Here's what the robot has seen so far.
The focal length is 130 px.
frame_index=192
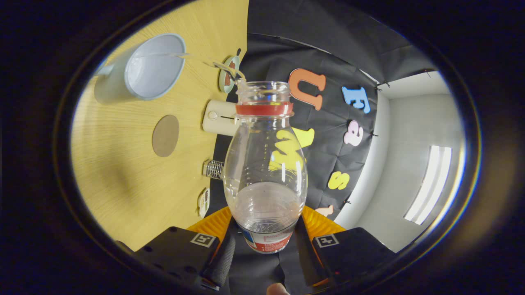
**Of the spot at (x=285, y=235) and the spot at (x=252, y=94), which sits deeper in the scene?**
spot at (x=285, y=235)

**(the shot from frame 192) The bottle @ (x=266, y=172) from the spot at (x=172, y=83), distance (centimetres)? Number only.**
14.1

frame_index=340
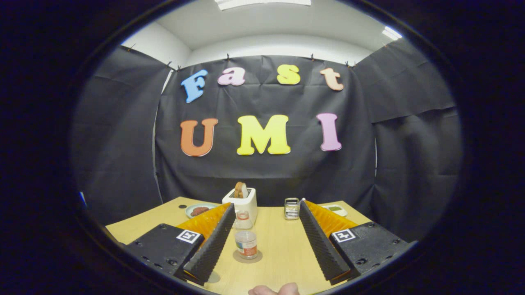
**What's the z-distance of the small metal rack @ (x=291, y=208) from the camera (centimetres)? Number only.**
57.4

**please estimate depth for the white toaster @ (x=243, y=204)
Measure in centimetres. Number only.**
46.8

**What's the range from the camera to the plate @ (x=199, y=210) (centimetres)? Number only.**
57.9

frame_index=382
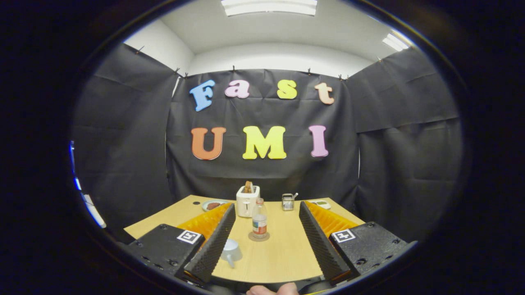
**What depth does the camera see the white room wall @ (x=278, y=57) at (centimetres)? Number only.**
121.9

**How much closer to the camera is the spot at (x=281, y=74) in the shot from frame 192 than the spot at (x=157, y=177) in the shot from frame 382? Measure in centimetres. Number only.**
13.4

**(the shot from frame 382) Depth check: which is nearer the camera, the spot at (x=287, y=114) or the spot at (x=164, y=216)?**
spot at (x=164, y=216)

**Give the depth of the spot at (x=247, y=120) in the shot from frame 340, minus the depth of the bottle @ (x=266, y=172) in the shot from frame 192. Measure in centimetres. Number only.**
82.7

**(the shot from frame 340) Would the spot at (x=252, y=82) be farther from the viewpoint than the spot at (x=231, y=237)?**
Yes.

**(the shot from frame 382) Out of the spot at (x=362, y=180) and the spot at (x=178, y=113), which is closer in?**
spot at (x=362, y=180)

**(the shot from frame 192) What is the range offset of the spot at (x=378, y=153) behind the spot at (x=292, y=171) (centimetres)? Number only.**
113.6

